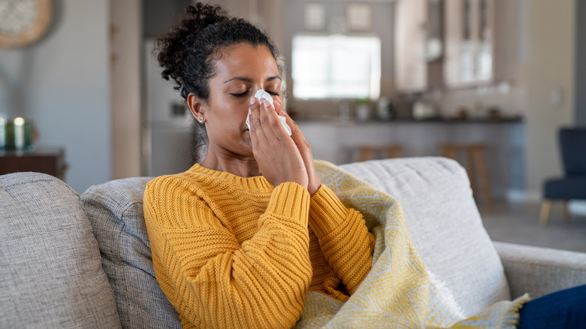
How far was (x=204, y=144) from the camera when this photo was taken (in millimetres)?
1550

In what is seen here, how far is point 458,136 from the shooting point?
6.70 metres

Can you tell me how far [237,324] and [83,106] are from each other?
4.34 m

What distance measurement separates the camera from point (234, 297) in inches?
38.8

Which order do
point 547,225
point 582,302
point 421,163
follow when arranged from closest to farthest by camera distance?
point 582,302
point 421,163
point 547,225

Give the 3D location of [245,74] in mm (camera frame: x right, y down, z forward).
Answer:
(-101, -190, 1260)

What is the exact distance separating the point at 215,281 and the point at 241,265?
0.17ft

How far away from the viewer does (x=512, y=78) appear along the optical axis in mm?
6598

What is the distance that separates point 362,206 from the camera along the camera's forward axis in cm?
129

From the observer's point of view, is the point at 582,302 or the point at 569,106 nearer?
the point at 582,302

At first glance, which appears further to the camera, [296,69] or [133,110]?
[296,69]

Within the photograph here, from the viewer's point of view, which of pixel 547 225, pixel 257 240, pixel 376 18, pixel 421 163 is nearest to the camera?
pixel 257 240

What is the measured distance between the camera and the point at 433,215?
161cm

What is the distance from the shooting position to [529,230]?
482 centimetres

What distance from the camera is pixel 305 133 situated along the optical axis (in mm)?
6453

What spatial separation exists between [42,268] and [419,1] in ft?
25.3

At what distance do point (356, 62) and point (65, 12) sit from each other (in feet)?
18.5

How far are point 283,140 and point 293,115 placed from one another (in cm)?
570

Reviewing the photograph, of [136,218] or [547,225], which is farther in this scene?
[547,225]

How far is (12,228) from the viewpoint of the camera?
0.98m

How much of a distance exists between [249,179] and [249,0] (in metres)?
6.91

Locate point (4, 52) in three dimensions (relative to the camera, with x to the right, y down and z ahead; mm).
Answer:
(-2290, -887, 4742)

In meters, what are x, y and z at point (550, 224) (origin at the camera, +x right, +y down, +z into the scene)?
(2.22, 0.52, 5.14)
